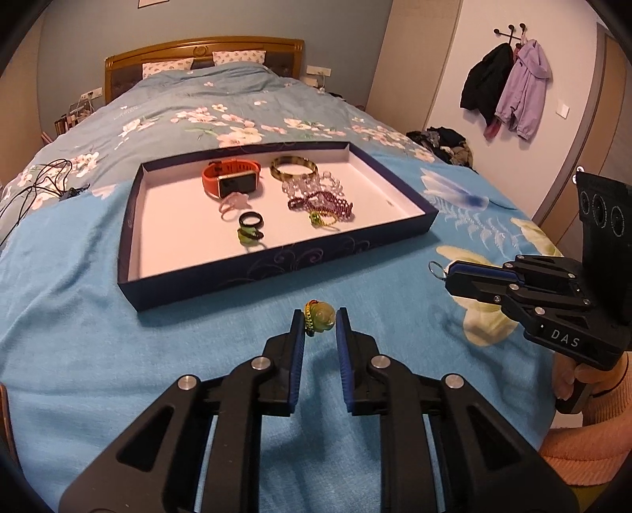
[request] Range to pixel [288, 365]?
A) 0.080 meters B) 0.049 meters
[reply] A) 0.080 meters
[request] I'm trying to tell which is farther from the camera, pixel [382, 183] or pixel [153, 326].
A) pixel [382, 183] B) pixel [153, 326]
[reply] A) pixel [382, 183]
[request] Depth-wise, pixel [366, 234] or pixel [209, 372]: which comes first?
A) pixel [366, 234] B) pixel [209, 372]
[reply] B) pixel [209, 372]
